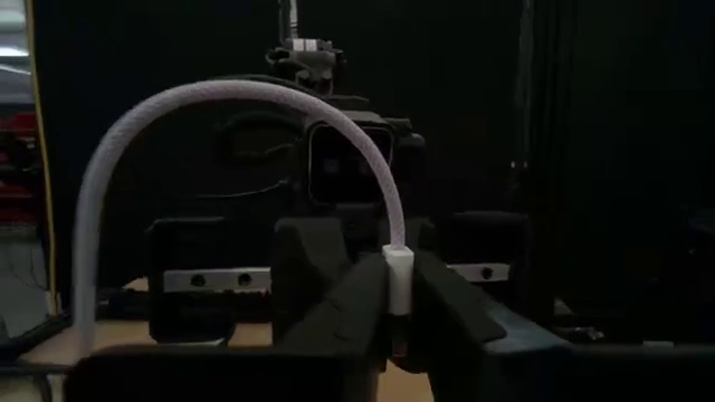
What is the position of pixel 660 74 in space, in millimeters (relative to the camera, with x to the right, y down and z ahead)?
(432, -187, 515)

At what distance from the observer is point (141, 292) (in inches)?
24.10

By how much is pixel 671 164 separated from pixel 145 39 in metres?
1.269

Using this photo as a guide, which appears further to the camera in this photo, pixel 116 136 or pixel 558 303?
pixel 558 303

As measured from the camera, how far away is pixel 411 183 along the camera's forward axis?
0.202m

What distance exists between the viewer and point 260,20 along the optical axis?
3.416 feet

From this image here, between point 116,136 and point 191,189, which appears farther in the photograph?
point 191,189

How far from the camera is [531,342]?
0.056 metres

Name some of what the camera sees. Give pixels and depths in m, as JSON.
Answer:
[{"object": "plug", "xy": [398, 278], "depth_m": 0.098}]

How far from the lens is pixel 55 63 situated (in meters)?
1.049

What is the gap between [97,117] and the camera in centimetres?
106.8

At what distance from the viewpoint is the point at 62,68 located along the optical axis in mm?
1051

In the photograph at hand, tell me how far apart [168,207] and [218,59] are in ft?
1.495

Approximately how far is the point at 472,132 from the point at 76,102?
3.853 ft

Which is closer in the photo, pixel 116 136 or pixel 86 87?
pixel 116 136

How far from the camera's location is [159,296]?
0.537ft

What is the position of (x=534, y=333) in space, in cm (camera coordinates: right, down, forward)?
(2.9, 2.2, 6.0)

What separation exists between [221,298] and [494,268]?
14.3cm
